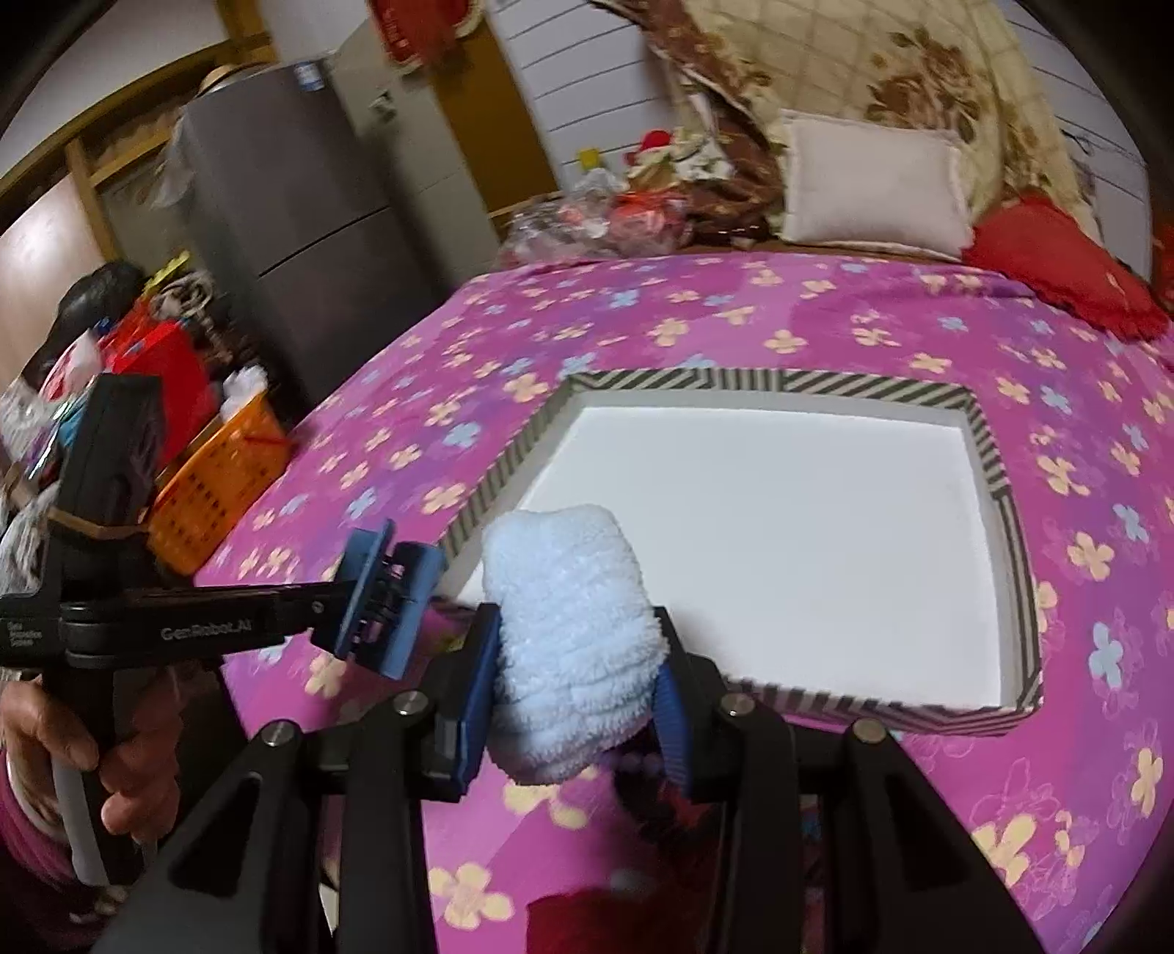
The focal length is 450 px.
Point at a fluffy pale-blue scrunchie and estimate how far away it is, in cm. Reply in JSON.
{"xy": [573, 646], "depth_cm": 9.8}
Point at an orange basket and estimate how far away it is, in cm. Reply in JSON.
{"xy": [213, 478], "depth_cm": 47.9}
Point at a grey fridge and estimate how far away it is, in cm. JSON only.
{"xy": [293, 219], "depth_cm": 95.8}
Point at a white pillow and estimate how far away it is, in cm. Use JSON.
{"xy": [872, 183], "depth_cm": 53.7}
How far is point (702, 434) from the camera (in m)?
0.32
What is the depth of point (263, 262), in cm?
92.7
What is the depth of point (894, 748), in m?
0.05
